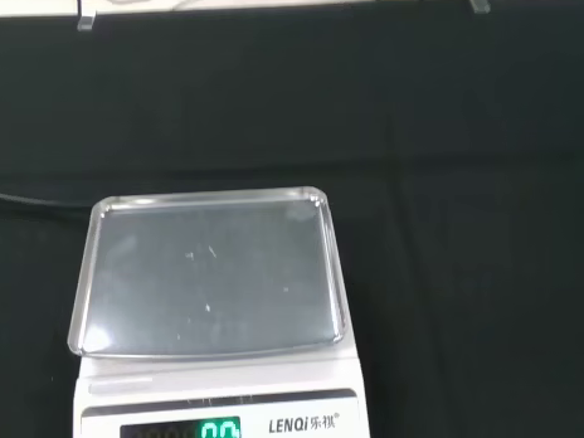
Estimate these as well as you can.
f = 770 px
**Can you see the scale?**
yes

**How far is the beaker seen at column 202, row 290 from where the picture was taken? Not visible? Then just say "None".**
None

